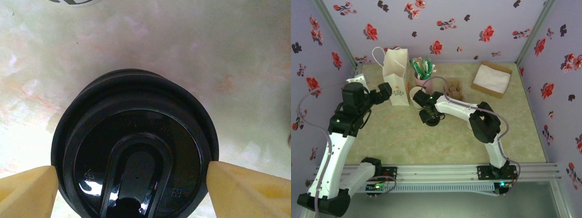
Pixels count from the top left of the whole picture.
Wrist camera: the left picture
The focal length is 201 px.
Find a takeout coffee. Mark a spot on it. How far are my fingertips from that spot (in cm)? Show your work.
Where the fingertips would meet: at (132, 173), depth ≈ 9.3 cm
Takeout coffee: at (134, 125), depth ≈ 9.1 cm
Ahead = object depth − fingertip depth = 9.1 − 9.3 = -0.2 cm
Right of the fingertips ≈ 0.1 cm
Down from the fingertips ≈ -2.3 cm
Straight-line distance = √(ahead² + right² + down²) = √((-0.2)² + 0.1² + (-2.3)²) = 2.3 cm
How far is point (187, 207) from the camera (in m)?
0.10
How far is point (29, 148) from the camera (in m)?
0.14
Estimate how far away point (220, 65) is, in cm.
13.5
